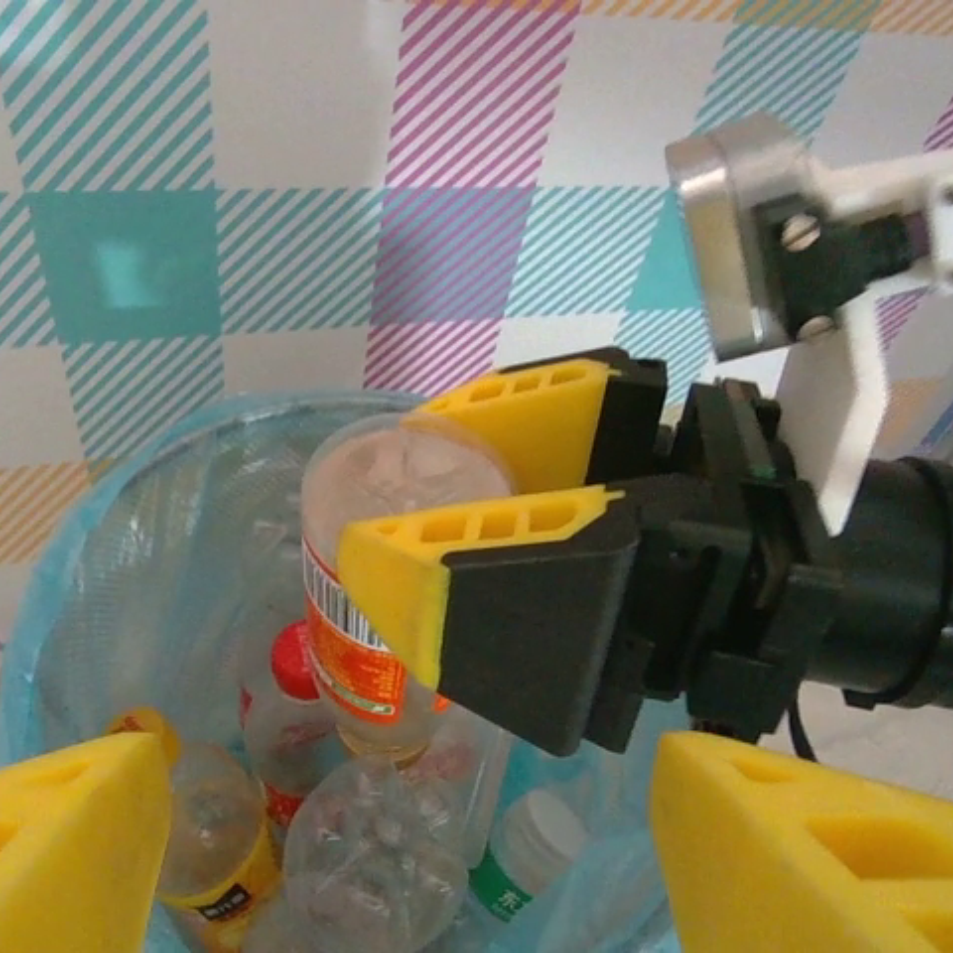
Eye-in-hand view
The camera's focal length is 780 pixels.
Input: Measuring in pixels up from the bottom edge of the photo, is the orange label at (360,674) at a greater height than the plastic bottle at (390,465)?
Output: no
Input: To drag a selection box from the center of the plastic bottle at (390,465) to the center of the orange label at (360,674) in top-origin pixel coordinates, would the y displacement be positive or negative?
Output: positive
